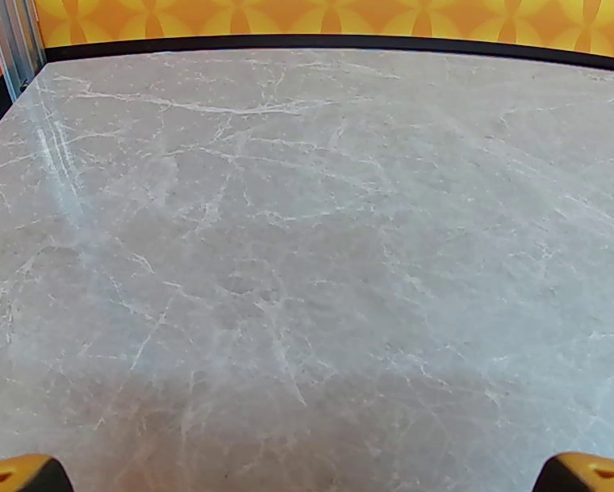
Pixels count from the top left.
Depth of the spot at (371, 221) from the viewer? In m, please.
Around 0.266 metres
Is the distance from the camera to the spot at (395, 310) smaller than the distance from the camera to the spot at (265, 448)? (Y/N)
N
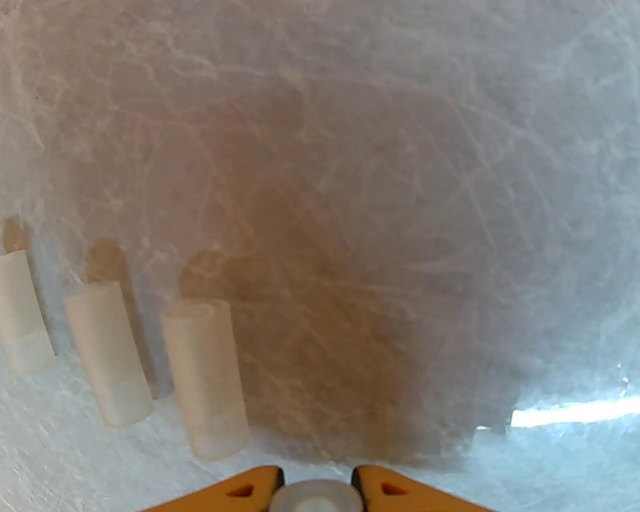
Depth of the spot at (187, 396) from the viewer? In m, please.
Around 0.092 metres
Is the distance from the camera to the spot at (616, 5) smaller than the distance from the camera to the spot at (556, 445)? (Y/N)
Y
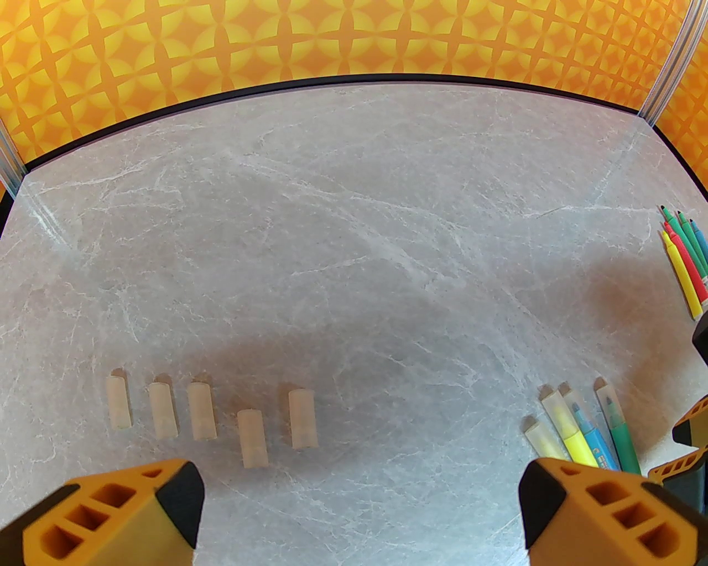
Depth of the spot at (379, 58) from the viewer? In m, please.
Around 0.414 metres
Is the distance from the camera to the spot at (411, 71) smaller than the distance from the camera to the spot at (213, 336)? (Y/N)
N
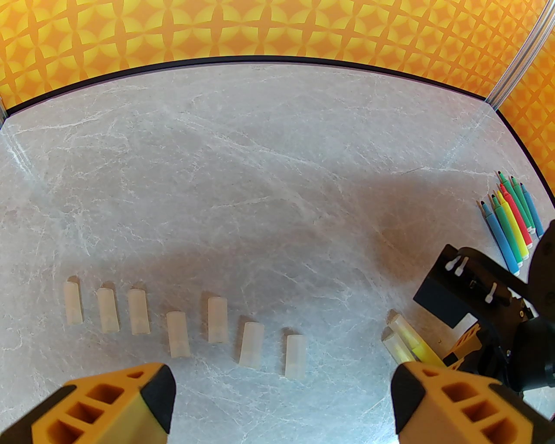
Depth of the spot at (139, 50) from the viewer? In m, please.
Around 0.348 metres
